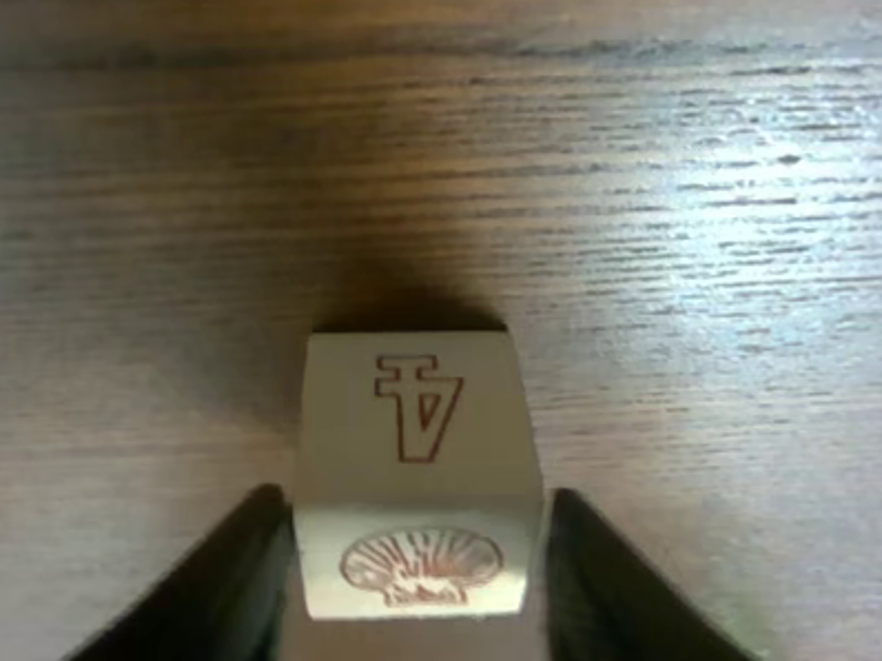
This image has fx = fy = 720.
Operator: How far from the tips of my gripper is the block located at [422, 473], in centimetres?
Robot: Roughly 1.2cm.
